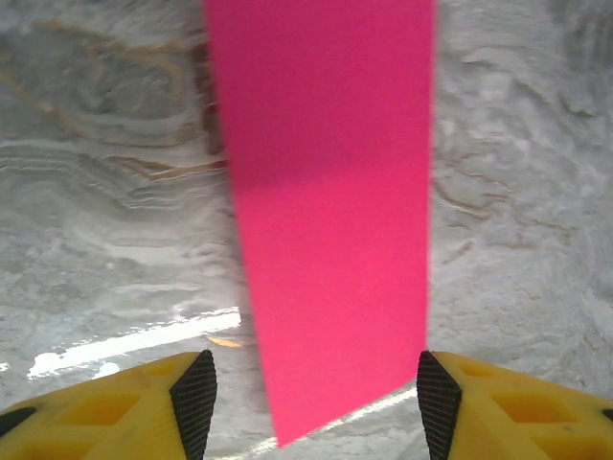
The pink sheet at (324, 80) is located 0.107 m from the end effector's fingertips.
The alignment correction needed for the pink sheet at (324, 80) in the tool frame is 0.003 m to the right and 0.061 m up.
